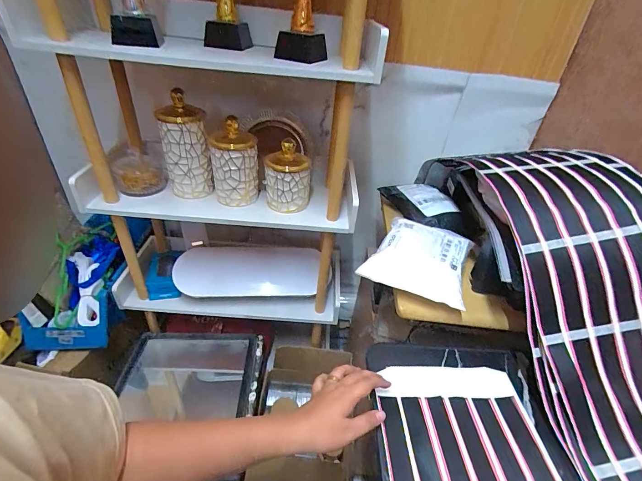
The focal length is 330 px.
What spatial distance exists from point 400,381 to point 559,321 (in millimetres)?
234

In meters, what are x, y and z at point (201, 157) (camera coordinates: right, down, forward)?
(-0.256, -0.177, 0.722)

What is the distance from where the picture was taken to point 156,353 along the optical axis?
0.968 metres

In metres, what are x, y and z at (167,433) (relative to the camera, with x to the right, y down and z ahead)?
(-0.167, 0.210, 0.364)

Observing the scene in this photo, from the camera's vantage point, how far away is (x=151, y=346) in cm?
96.1

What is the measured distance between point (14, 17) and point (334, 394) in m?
0.742

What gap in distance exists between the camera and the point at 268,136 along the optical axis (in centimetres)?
89.0

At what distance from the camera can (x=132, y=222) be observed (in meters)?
1.010

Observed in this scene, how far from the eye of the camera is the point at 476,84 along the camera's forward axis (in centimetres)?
86.8

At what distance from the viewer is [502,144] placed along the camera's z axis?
94.2 cm

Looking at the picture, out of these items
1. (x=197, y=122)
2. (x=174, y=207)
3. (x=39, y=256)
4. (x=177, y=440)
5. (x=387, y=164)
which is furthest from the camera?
(x=387, y=164)

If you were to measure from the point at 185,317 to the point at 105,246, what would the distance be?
31.6 cm

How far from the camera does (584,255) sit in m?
0.466

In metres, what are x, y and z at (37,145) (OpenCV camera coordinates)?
(-0.685, -0.229, 0.822)

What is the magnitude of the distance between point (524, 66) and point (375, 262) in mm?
673

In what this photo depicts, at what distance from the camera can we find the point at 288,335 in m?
1.140

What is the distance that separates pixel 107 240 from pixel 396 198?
2.824 ft

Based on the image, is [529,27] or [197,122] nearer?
[197,122]

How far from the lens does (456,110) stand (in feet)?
3.028

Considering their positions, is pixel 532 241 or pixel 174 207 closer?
pixel 532 241

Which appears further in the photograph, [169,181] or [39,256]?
[39,256]

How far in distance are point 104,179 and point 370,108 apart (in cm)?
70.2

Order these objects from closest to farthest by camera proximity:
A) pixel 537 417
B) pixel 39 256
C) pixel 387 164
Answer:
1. pixel 537 417
2. pixel 39 256
3. pixel 387 164
